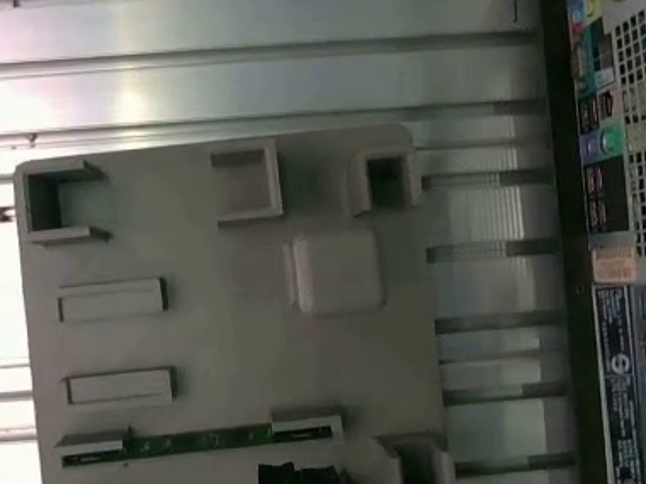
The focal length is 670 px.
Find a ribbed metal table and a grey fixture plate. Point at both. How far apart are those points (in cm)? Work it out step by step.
Ribbed metal table: pixel (223, 26), depth ~ 37.4 cm
Grey fixture plate: pixel (223, 335), depth ~ 35.9 cm
Gap across the image ~ 17.0 cm
Depth gap = 37.4 - 35.9 = 1.5 cm
Distance = sqrt(gap across the image**2 + depth gap**2) = sqrt(17.0**2 + 1.5**2) = 17.1 cm
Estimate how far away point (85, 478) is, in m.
0.353
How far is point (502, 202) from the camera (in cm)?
37.4
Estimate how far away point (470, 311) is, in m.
0.372
